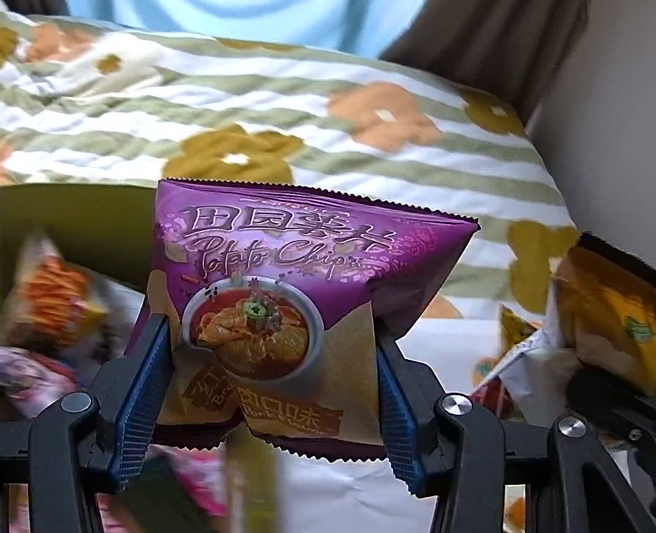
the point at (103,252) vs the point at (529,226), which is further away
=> The point at (529,226) is the farther one.
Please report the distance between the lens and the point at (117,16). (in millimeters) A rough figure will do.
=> The point at (117,16) sits about 1180 millimeters away.
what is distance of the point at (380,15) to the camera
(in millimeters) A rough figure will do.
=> 1276 millimeters.
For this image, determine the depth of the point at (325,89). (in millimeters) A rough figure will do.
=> About 1013 millimeters.
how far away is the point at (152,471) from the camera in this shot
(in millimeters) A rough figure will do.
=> 246 millimeters, roughly.
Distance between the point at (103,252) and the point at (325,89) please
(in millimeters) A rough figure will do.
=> The distance is about 847 millimeters.
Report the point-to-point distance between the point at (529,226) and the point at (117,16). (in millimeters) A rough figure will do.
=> Best guess: 1537 millimeters.
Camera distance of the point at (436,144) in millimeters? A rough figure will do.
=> The point at (436,144) sits about 994 millimeters away.
